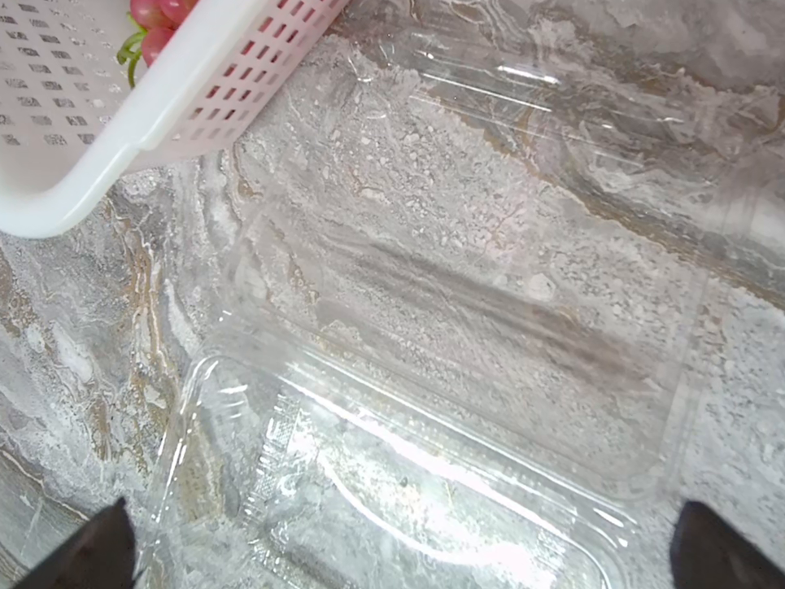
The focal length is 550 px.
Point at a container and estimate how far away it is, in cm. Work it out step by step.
Location: (433, 407)
Edge pixels: (216, 332), (680, 451)
Apparent span = sqrt((680 - 216)^2 + (451 - 332)^2) = 479 px
Real span ≈ 21.2 cm
Distance from the camera = focal length * real span / apparent span = 550 * 21.2 / 479 = 24.3 cm
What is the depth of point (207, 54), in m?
0.155
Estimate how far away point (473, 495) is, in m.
0.232
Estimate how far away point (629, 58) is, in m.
0.216
